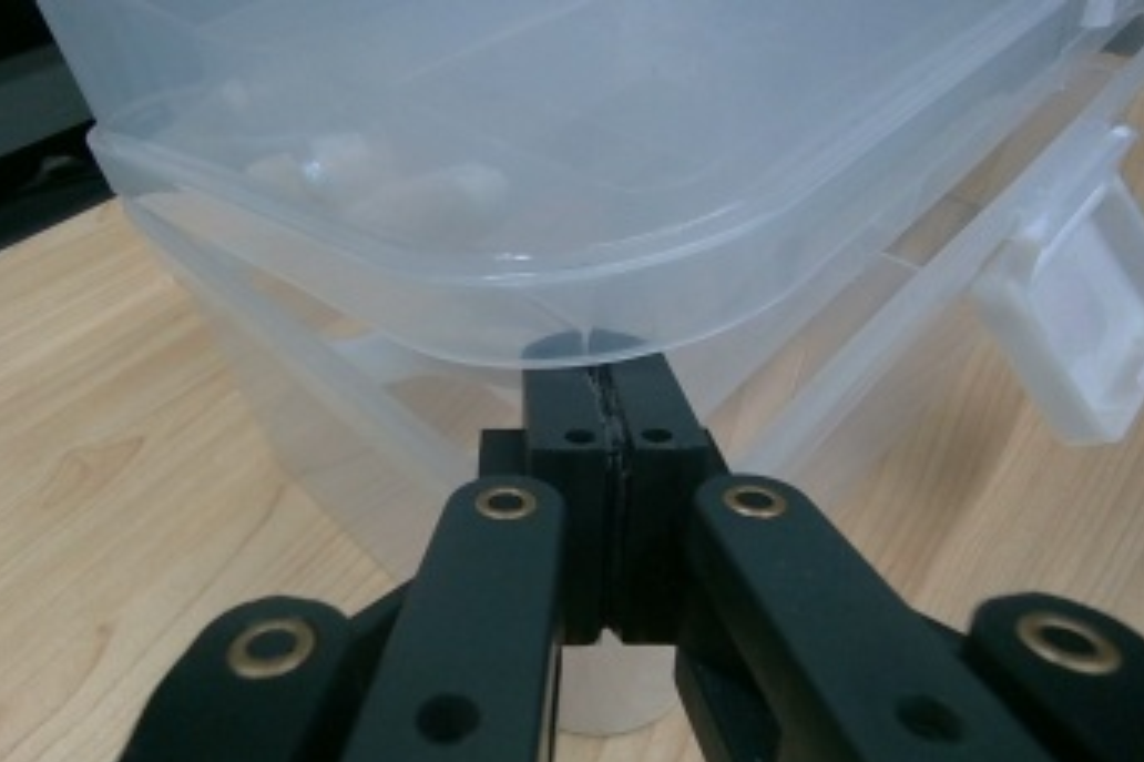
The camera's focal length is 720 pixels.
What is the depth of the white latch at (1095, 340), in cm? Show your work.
Physical size ≈ 6.4 cm
Endpoints: (1045, 190), (1125, 430)
Size in the image = √((1125 − 1045)² + (430 − 190)²) = 253 px
Depth = focal length × physical size ÷ size in the image = 720 × 6.4 ÷ 253 = 18.2 cm
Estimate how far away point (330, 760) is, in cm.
5.6
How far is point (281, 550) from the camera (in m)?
0.23
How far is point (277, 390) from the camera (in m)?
0.20
